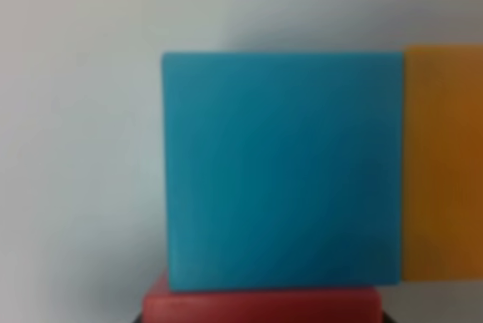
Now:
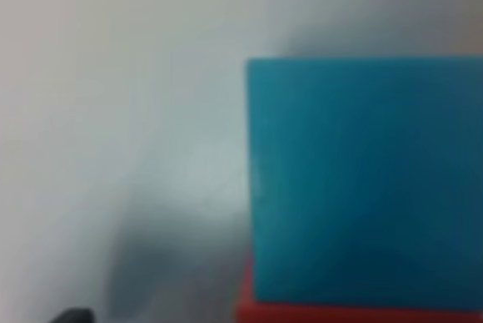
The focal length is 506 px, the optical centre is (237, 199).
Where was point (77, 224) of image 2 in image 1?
[135, 220]
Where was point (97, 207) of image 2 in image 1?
[152, 206]
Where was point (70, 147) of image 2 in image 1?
[130, 158]
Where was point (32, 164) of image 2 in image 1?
[99, 172]
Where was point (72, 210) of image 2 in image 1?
[131, 209]
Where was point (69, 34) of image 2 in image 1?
[130, 69]
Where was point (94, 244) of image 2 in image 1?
[149, 236]
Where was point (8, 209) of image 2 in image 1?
[79, 210]
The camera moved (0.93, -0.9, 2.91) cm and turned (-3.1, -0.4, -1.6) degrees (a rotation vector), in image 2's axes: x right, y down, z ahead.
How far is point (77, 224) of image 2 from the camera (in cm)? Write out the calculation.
Match in image 1: (135, 220)
Lens distortion: small
With the camera's turn undone = (135, 220) rotated by (3.1, 0.4, 1.6) degrees = (139, 190)
Shift in x = 139 − 77 = 62 px
Pixels from centre = 139 − 237 = -98 px
Depth = (focal length × move right − pixels from centre × move ahead) / shift = (506 × 0.93 − (-98) × 2.91) / 62 = (470.58 − (-285.18)) / 62 = 755.76 / 62 = 12.2 cm
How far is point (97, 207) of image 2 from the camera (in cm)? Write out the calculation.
Match in image 1: (152, 206)
Lens distortion: small
With the camera's turn undone = (152, 206) rotated by (3.1, 0.4, 1.6) degrees = (156, 176)
Shift in x = 156 − 97 = 59 px
Pixels from centre = 156 − 237 = -81 px
Depth = (focal length × move right − pixels from centre × move ahead) / shift = (506 × 0.93 − (-81) × 2.91) / 59 = (470.58 − (-235.71)) / 59 = 706.29 / 59 = 12.0 cm
